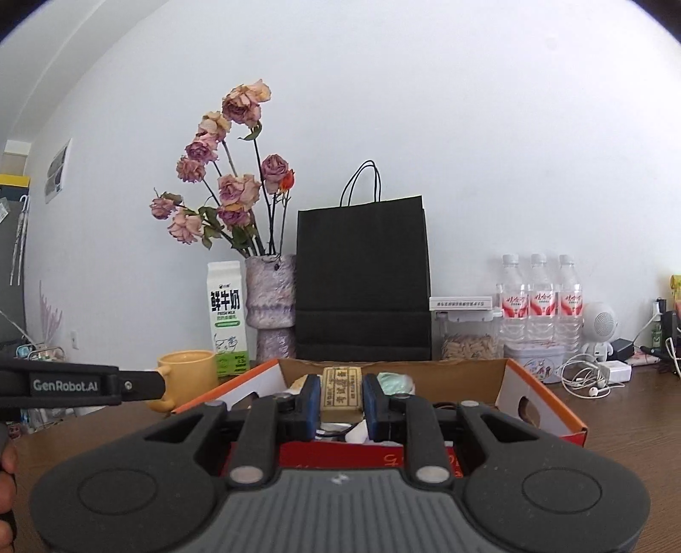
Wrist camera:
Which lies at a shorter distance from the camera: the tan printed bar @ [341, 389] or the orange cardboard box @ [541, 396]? The tan printed bar.
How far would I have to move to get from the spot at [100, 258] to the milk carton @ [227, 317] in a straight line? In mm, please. 897 mm.
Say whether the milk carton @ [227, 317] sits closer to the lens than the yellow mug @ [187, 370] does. No.
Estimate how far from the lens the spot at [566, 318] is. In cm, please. 50.0 cm.
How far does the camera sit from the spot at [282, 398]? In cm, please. 9.9 cm.
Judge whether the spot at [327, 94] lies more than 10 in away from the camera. Yes.
